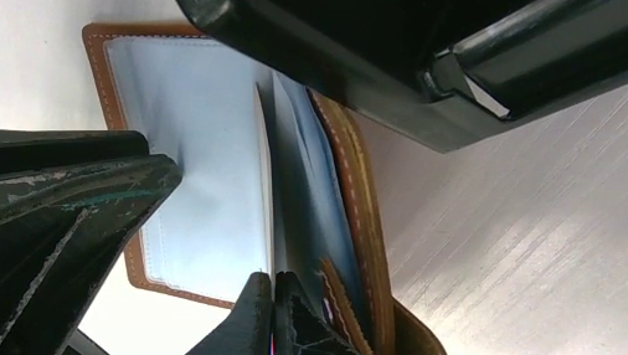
From this vantage point, how far off is pixel x=514, y=313? Report lengths in meters.
0.157 m

Of the two, pixel x=116, y=229 and pixel x=504, y=58, which is closest to the camera?
pixel x=504, y=58

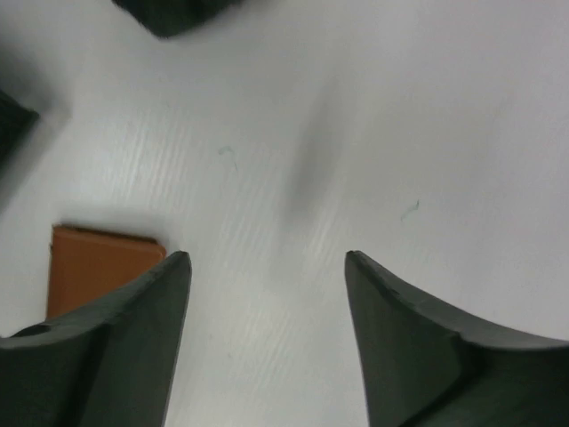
From this vantage point, how far off is pixel x=419, y=234? Report lengths in meters.
0.278 m

Of the two, pixel x=210, y=217 and pixel x=436, y=330, which is closest to the camera?
pixel x=436, y=330

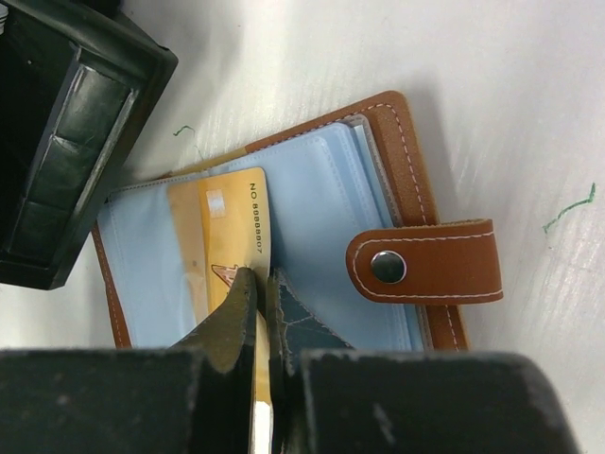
From this vantage point, how far off is pixel x=384, y=218? Report lengths in meters.
0.127 m

Of the two, pixel x=12, y=199 and pixel x=440, y=96, which is closest to the camera?
pixel x=440, y=96

